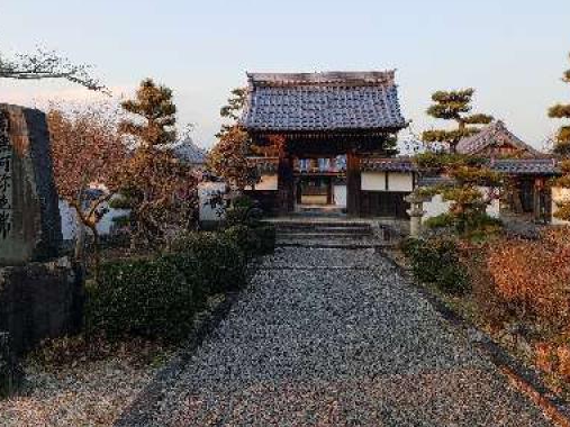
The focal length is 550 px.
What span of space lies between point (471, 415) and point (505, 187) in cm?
2343

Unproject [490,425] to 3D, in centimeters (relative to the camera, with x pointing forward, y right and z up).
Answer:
(470, 174, -179)

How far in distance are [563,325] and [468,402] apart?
330 cm

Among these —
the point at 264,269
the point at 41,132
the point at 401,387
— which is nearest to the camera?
the point at 401,387

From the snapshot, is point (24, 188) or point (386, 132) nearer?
point (24, 188)

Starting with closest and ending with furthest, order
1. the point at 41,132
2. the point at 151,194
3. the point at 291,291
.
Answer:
the point at 41,132 → the point at 291,291 → the point at 151,194

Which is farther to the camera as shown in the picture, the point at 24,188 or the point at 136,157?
the point at 136,157

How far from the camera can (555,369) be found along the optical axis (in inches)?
239

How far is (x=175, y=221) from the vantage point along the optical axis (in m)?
17.0

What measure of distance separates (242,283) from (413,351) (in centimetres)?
496

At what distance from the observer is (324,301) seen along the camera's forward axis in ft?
32.8

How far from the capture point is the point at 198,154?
44892mm

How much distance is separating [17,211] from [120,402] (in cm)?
279

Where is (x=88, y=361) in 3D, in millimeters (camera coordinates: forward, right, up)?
(6386, -2294, -1724)

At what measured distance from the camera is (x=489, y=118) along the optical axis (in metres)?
17.9

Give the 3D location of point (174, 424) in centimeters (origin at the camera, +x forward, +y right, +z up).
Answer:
(472, -95, -181)

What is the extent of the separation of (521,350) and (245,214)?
1000cm

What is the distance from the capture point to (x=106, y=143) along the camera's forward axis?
2010 cm

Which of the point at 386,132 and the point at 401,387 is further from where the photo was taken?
the point at 386,132

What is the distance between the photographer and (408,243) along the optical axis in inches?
585

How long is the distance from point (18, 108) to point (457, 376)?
19.7 feet

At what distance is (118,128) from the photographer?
22411 millimetres

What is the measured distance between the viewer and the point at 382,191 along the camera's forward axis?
22.5 m
